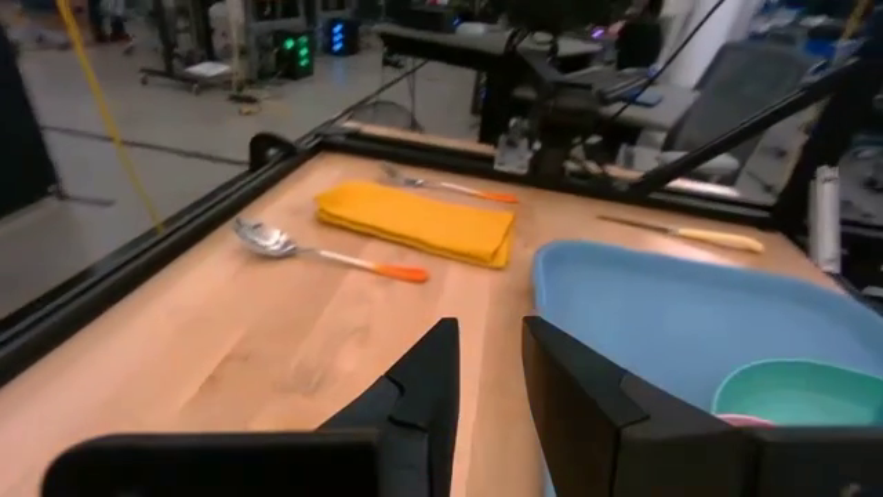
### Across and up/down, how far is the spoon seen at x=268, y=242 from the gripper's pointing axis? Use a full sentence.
In the end effector's frame, pointing the fingers straight at the spoon seen at x=268, y=242 calls for a shift of 187 mm to the left and 86 mm down.

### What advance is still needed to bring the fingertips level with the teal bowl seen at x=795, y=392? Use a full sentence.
The axial distance from the jaws to the teal bowl is 192 mm.

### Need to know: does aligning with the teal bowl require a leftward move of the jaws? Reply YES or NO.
NO

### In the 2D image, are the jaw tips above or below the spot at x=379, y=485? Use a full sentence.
In the 2D image, the jaw tips are above the spot at x=379, y=485.

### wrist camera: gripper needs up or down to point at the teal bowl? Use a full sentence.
In my own camera frame, to point at the teal bowl I have to go down.

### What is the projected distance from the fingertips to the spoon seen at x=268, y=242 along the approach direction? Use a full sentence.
Ignoring sideways offset, the spoon seen at x=268, y=242 is ahead of the fingertips along the tool axis by 323 mm.

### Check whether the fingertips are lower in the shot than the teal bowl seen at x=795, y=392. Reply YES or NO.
NO.

